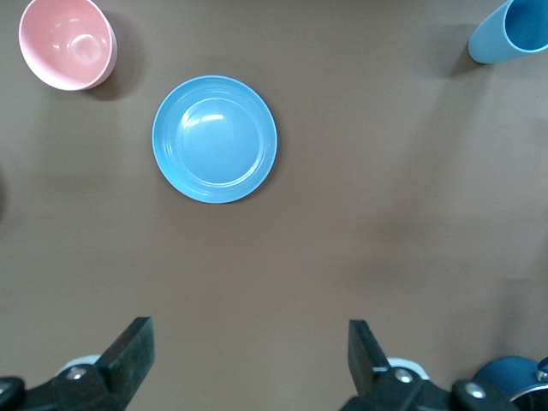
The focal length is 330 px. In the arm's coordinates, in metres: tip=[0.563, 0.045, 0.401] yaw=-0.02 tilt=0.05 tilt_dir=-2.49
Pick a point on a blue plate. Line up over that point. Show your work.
Blue plate: pixel (214, 128)
Spot straight below the gripper: (277, 207)
Error right in the image ≈ -0.100 m
Error up in the image ≈ 0.131 m
Image right, in the arm's axes = (cos(yaw), sin(yaw)) = (cos(-0.02), sin(-0.02)) = (1.000, -0.020)
Image up, in the arm's axes = (-sin(yaw), cos(yaw)) = (0.020, 1.000)
Move = error right × image right + error up × image up = -0.100 × (1.000, -0.020) + 0.131 × (0.020, 1.000) = (-0.097, 0.133) m
New position = tip + move = (0.563, 0.045) + (-0.097, 0.133) = (0.466, 0.178) m
Distance to move = √((-0.097)² + 0.133²) = 0.165 m
Lined up before the move (within 0.02 m)? 0.165 ≥ 0.02, so no
